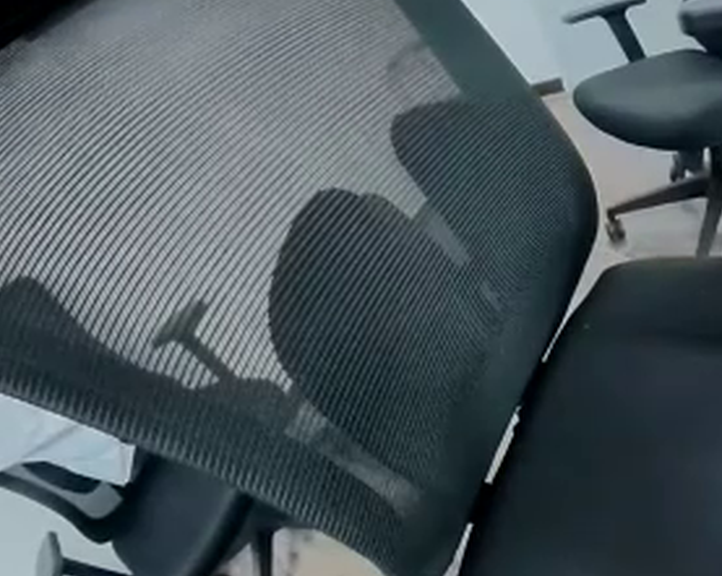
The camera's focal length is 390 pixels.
Question: Depth-wise, which is further back, the surface at (473, 566) or the surface at (207, 144)? Answer in a sentence.
Answer: The surface at (473, 566) is deeper.

Question: Is the surface at (540, 504) in excess of 100 millimeters from the lens?
Answer: yes

Question: how much further is the surface at (689, 131) than the surface at (718, 355) from the cam
Answer in mm. Tell me briefly.
Answer: 370 millimeters farther.

